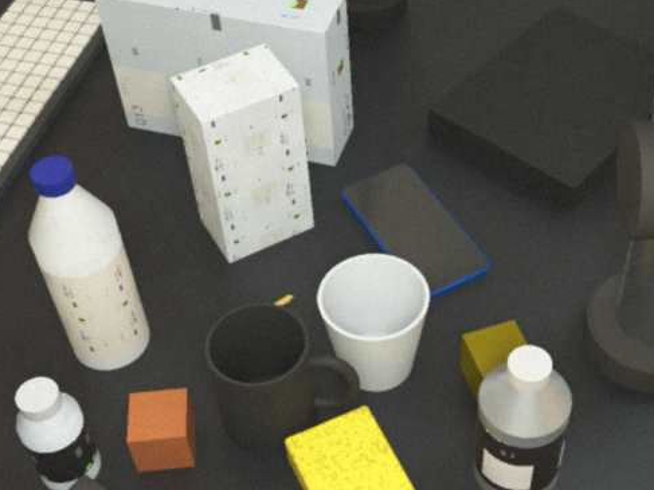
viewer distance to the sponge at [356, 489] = 79 centimeters
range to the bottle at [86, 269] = 83 centimeters
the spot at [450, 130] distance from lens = 106 centimeters
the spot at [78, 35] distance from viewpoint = 120 centimeters
